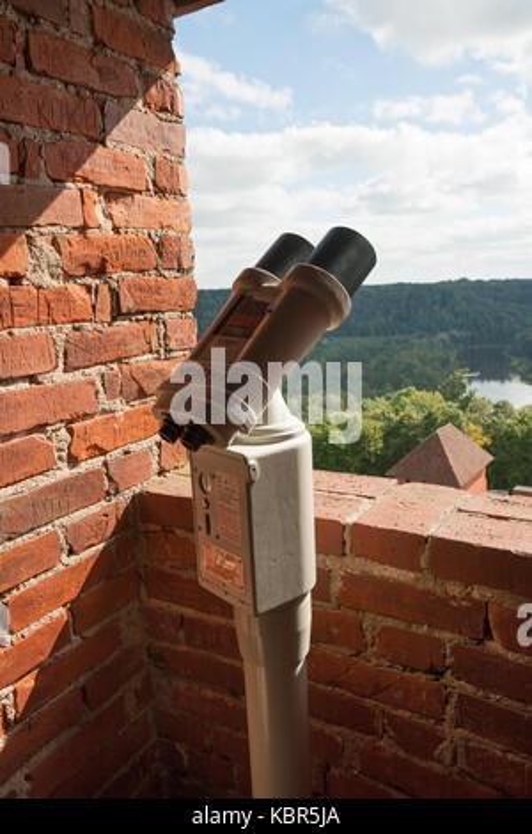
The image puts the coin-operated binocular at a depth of 1.23 metres.
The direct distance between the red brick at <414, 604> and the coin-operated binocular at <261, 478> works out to 0.51 metres.
